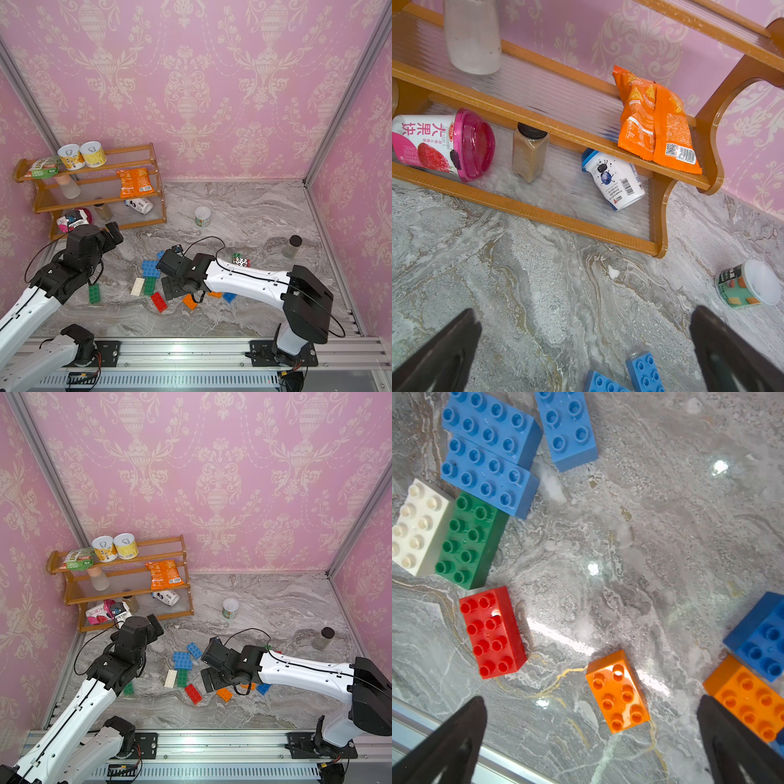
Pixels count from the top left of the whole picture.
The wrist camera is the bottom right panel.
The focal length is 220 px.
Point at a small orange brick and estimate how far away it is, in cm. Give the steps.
Location: (616, 690)
Endpoints: (596, 701), (638, 683)
Apparent size = √((638 − 596)² + (701 − 683)²) = 46 px
Physical size ≈ 3.4 cm
Distance = focal length × physical size ÷ apparent size = 220 × 3.4 ÷ 46 = 16.3 cm
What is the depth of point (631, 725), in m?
0.165
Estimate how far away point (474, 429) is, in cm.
15.3
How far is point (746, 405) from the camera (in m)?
0.151
